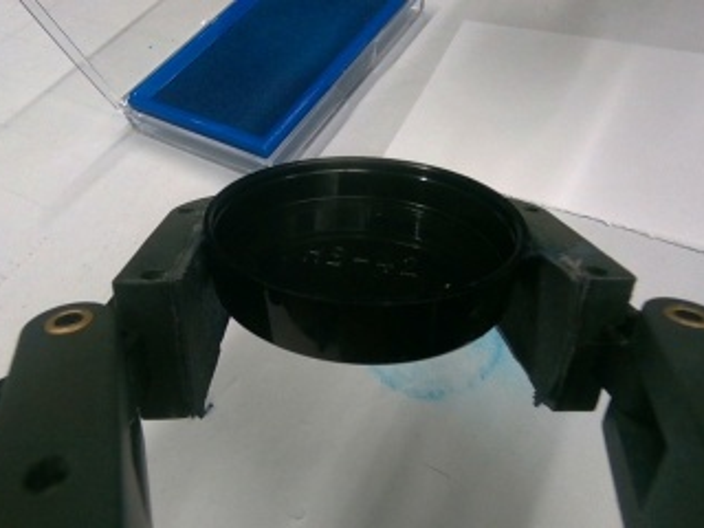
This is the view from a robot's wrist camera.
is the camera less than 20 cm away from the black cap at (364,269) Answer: Yep.
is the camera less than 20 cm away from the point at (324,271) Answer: Yep.
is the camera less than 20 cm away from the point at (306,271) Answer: Yep.
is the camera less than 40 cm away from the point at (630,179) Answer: Yep.
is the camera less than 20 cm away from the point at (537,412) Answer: Yep.
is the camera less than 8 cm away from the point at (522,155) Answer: Nope.
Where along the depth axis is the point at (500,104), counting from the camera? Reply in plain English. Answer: The point at (500,104) sits 20.9 cm from the camera.
